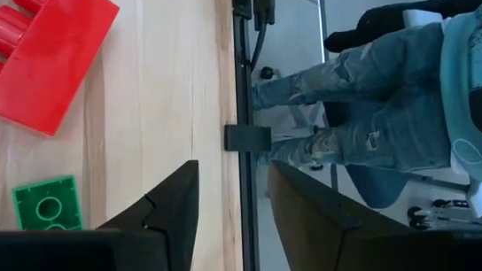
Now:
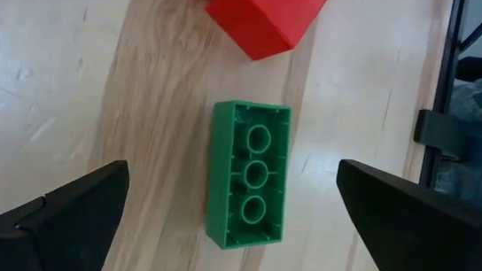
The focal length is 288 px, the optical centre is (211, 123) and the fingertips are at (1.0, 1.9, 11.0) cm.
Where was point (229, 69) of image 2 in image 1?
[25, 152]
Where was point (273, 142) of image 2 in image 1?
[64, 205]
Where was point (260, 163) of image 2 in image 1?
[56, 226]
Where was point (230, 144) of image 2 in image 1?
[20, 222]
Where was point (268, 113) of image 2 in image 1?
[54, 185]
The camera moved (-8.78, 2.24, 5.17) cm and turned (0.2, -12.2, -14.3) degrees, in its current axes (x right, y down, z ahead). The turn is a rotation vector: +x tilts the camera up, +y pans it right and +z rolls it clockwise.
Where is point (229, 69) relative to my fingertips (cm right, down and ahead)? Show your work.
Match in image 1: (25, 152)
Lens distortion: small
Corrected for the turn = (25, 152) rotated by (-0.2, 12.2, 14.3) degrees = (101, 115)
Disparity in x = 101 - 229 = -128 px
Pixels from centre = 101 - 211 = -110 px
Depth = (focal length * move right - pixels from centre * move ahead) / disparity = (288 * (-8.78) - (-110) * 5.17) / (-128) = (-2528.64 - (-568.7)) / (-128) = -1959.94 / (-128) = 15.3 cm
Right of the camera = (x - centre x) * depth / focal length = (229 - 211) * 15.3 / 288 = 1.0 cm
Down from the camera = (y - centre y) * depth / focal length = (69 - 123) * 15.3 / 288 = -2.9 cm
From the fingertips = (right, down, depth) - fingertips = (1.0, -2.9, 15.3) - (1.0, 1.9, 11.0) = (0.0, -4.8, 4.3) cm
Would the fingertips close on that exact spot? no
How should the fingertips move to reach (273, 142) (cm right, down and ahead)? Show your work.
Match in image 1: (64, 205)
Lens distortion: small
Corrected for the turn = (64, 205) rotated by (-0.2, 12.2, 14.3) degrees = (120, 171)
Disparity in x = 120 - 273 = -153 px
Pixels from centre = 120 - 211 = -91 px
Depth = (focal length * move right - pixels from centre * move ahead) / disparity = (288 * (-8.78) - (-91) * 5.17) / (-153) = (-2528.64 - (-470.47)) / (-153) = -2058.17 / (-153) = 13.5 cm
Right of the camera = (x - centre x) * depth / focal length = (273 - 211) * 13.5 / 288 = 2.9 cm
Down from the camera = (y - centre y) * depth / focal length = (142 - 123) * 13.5 / 288 = 0.9 cm
From the fingertips = (right, down, depth) - fingertips = (2.9, 0.9, 13.5) - (1.0, 1.9, 11.0) = (1.9, -1.0, 2.5) cm
Would the fingertips close on that exact spot? no
